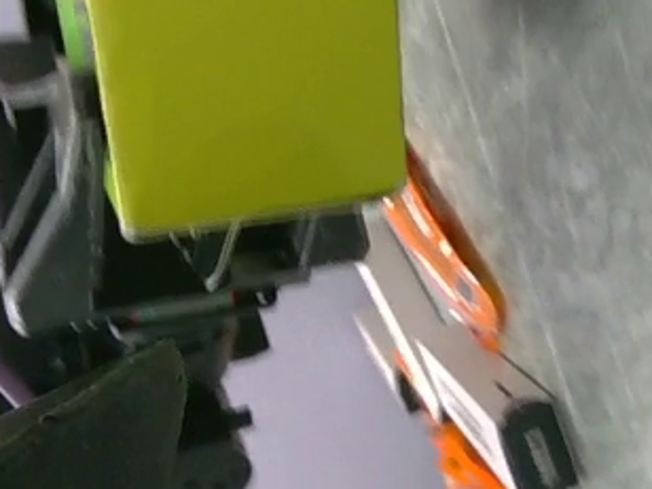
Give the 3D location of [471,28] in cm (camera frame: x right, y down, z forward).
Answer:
(5.5, -8.2, 31.4)

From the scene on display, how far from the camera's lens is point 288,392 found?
102.1 cm

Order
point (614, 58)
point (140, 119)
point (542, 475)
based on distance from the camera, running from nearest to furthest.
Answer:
1. point (140, 119)
2. point (614, 58)
3. point (542, 475)

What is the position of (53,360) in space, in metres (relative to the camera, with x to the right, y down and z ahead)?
(-0.096, 0.042, 0.312)

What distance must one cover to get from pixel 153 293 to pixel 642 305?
6.00 inches

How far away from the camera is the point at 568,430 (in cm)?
41.1

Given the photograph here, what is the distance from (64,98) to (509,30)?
0.154 metres

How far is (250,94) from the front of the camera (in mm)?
148

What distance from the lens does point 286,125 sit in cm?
15.2

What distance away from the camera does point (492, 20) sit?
0.943 ft

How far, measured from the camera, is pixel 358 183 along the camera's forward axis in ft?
0.522

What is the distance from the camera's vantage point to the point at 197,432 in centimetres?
35.3

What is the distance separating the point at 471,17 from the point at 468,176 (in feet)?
0.350

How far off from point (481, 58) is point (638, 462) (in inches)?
6.98

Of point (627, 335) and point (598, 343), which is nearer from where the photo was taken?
point (627, 335)

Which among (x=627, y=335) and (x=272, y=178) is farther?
(x=627, y=335)

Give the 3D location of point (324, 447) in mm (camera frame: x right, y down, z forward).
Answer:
(0, 245, 1009)

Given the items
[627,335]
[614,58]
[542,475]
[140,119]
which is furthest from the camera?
[542,475]

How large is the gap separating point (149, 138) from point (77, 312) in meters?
0.104

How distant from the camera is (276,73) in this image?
149 mm

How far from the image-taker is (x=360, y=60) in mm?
153

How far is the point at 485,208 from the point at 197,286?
7.39 inches

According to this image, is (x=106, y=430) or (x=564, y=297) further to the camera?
(x=564, y=297)
